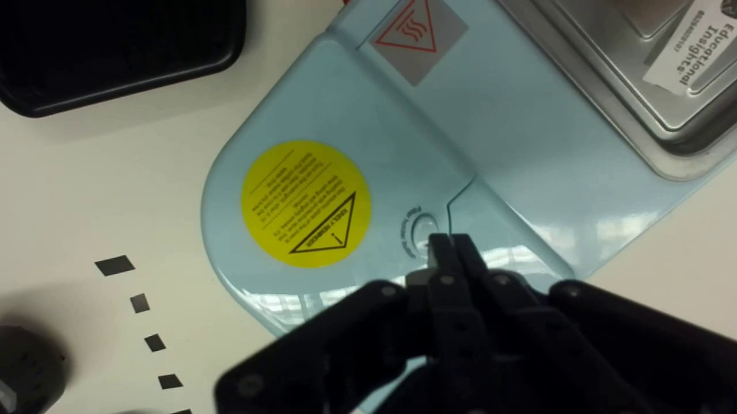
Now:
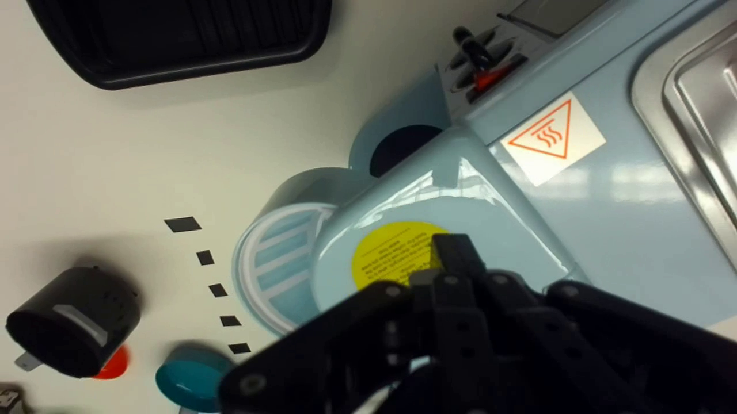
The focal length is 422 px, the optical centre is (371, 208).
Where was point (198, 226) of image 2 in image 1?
[131, 266]
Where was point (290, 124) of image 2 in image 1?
[220, 142]
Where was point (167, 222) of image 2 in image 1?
[98, 264]
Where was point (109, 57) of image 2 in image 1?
[37, 88]
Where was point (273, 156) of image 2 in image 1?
[205, 178]
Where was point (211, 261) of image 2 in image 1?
[146, 307]
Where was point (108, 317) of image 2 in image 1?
[22, 379]
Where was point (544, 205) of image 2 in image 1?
[427, 109]
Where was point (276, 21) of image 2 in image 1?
[198, 39]
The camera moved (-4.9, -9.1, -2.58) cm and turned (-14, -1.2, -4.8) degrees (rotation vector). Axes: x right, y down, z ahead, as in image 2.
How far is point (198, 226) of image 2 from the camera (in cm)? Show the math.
Same point in image 1: (131, 266)
Lens distortion: small
Without the rotation = (131, 266) rotated by (14, 1.2, 4.8) degrees = (142, 143)
Parallax in y = 143 - 226 = -83 px
Pixels from centre = 143 - 208 = -65 px
Depth = (focal length * move down - pixels from centre * move ahead) / parallax = (422 * (-9.1) - (-65) * (-2.58)) / (-83) = (-3840.2 - 167.7) / (-83) = -4007.9 / (-83) = 48.3 cm
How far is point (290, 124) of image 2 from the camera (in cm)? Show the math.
Same point in image 1: (220, 142)
Lens distortion: small
Without the rotation = (220, 142) rotated by (14, 1.2, 4.8) degrees = (230, 17)
Parallax in y = 17 - 124 = -107 px
Pixels from centre = 17 - 208 = -191 px
Depth = (focal length * move down - pixels from centre * move ahead) / parallax = (422 * (-9.1) - (-191) * (-2.58)) / (-107) = (-3840.2 - 492.78) / (-107) = -4332.98 / (-107) = 40.5 cm
